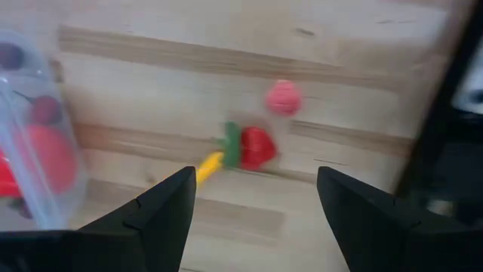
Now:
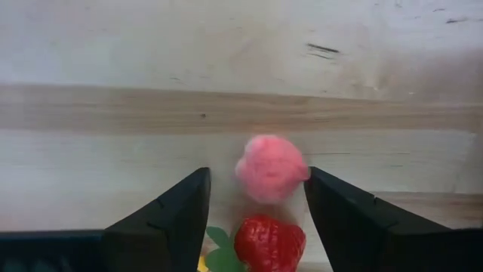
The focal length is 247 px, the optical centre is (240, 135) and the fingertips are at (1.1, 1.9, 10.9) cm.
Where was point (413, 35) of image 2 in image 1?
[359, 28]
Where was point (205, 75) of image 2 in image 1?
[239, 41]
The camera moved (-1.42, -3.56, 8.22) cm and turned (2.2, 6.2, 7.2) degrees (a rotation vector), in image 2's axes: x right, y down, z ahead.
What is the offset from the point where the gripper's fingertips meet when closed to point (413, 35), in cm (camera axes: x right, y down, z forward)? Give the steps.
Match in image 1: (359, 28)
Lens distortion: small
Corrected for the turn = (359, 28) rotated by (-2.2, -6.2, -7.2) degrees = (313, 32)
Disparity in x = 313 − 413 = -100 px
Pixels from centre = 313 − 240 = 73 px
Depth = (focal length × move right − pixels from centre × move ahead) / disparity = (247 × (-1.42) − 73 × 8.22) / (-100) = (-350.74 − 600.06) / (-100) = -950.8 / (-100) = 9.5 cm
Right of the camera = (x − centre x) × depth / focal length = (413 − 240) × 9.5 / 247 = 6.7 cm
Down from the camera = (y − centre y) × depth / focal length = (35 − 135) × 9.5 / 247 = -3.8 cm
Offset = (right, down, depth) − fingertips = (6.7, -3.8, 9.5) − (1.1, 1.9, 10.9) = (5.6, -5.7, -1.4) cm
Is that point where the fingertips would close? no
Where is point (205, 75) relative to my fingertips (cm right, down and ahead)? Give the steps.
Match in image 1: (239, 41)
Lens distortion: small
Corrected for the turn = (239, 41) rotated by (-2.2, -6.2, -7.2) degrees = (201, 53)
Disparity in y = 53 − 75 = -22 px
Pixels from centre = 53 − 135 = -82 px
Depth = (focal length × move down − pixels from centre × move ahead) / disparity = (247 × (-3.56) − (-82) × 8.22) / (-22) = (-879.32 − (-674.04)) / (-22) = -205.28 / (-22) = 9.3 cm
Right of the camera = (x − centre x) × depth / focal length = (205 − 240) × 9.3 / 247 = -1.3 cm
Down from the camera = (y − centre y) × depth / focal length = (75 − 135) × 9.3 / 247 = -2.3 cm
Offset = (right, down, depth) − fingertips = (-1.3, -2.3, 9.3) − (1.1, 1.9, 10.9) = (-2.4, -4.2, -1.6) cm
Is that point where the fingertips would close? no
